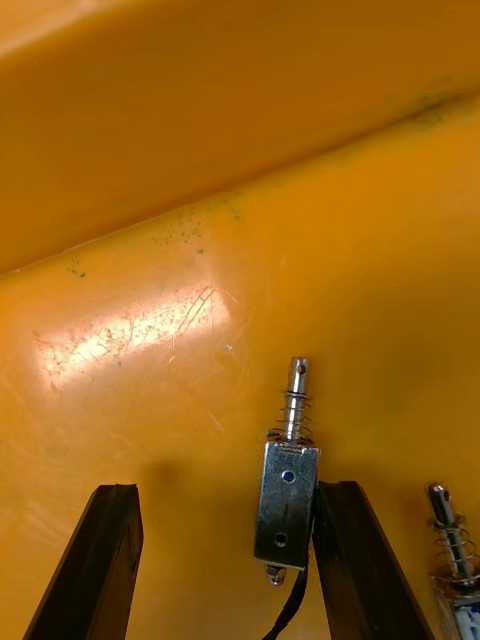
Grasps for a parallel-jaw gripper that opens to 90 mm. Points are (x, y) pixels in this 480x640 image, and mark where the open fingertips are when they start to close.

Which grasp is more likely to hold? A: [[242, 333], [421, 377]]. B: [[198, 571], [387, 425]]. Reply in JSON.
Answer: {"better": "B", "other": "misses"}

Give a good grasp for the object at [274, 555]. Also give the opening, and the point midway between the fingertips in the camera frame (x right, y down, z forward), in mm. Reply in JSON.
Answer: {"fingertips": [[211, 463], [388, 505]], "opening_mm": 50, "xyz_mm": [19, 49, 110]}

